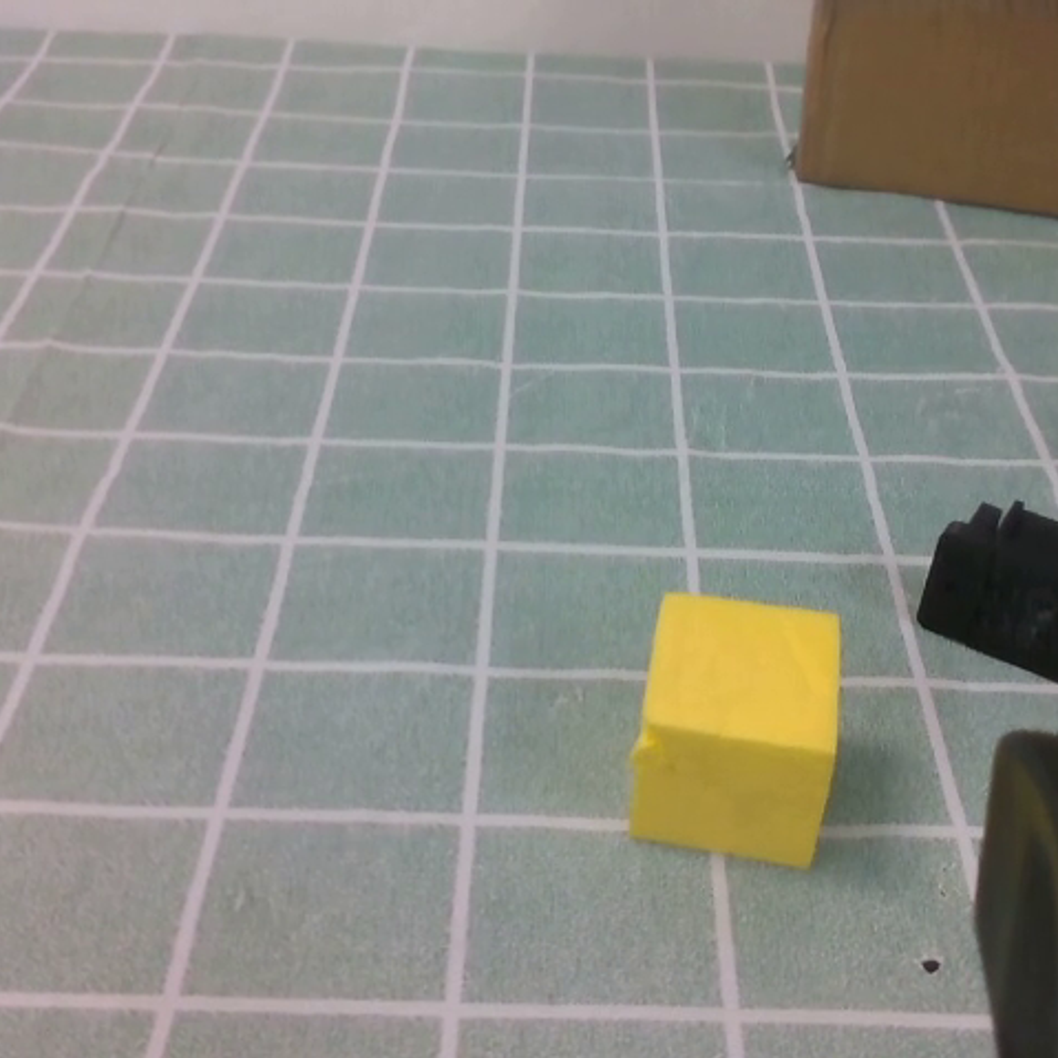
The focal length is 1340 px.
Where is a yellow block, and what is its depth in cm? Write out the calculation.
Position in the image: (743, 729)
Edges: (716, 854), (761, 604)
Apparent size = sqrt((761 - 716)^2 + (854 - 604)^2) = 254 px
Physical size: about 4.9 cm
Depth = focal length * physical size / apparent size = 1340 * 4.9 / 254 = 25.9 cm
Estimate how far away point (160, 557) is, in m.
0.32
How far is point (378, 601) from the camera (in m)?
0.31
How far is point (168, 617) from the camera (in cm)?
30.2
